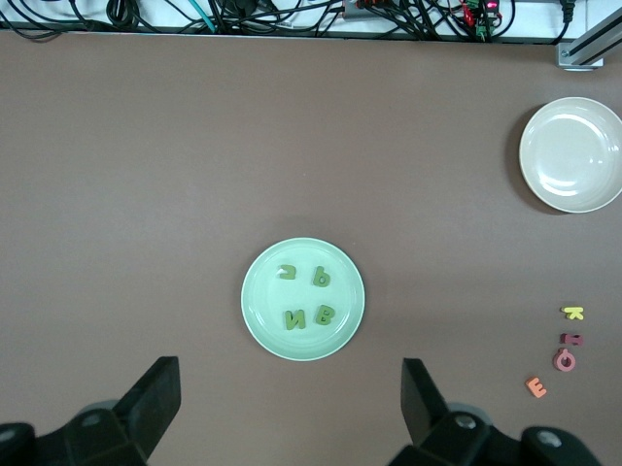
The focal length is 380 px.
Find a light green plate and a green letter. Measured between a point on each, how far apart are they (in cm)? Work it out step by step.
Light green plate: at (303, 291), depth ≈ 63.1 cm
Green letter: at (293, 319), depth ≈ 62.4 cm
Offset across the image ≈ 4.9 cm
Depth offset = 63.1 − 62.4 = 0.7 cm
Distance = √(offset across the image² + depth offset²) = √(4.9² + 0.7²) = 4.9 cm
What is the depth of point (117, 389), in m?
0.618
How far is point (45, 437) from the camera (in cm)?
10.5
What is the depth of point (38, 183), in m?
0.619
